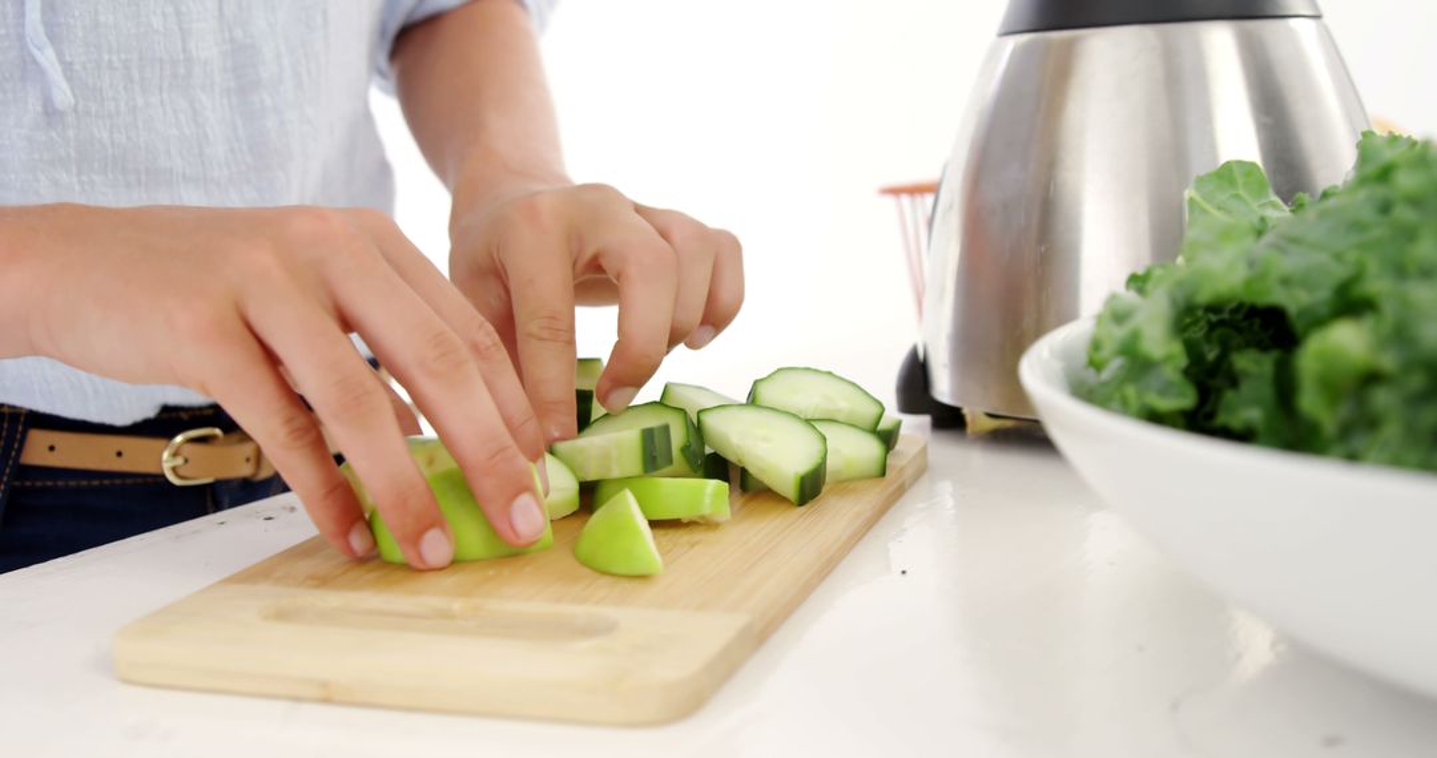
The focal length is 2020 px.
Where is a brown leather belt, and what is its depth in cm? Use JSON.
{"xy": [153, 455], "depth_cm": 103.4}
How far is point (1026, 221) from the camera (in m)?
0.959
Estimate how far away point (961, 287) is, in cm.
98.8
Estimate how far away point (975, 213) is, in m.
0.984
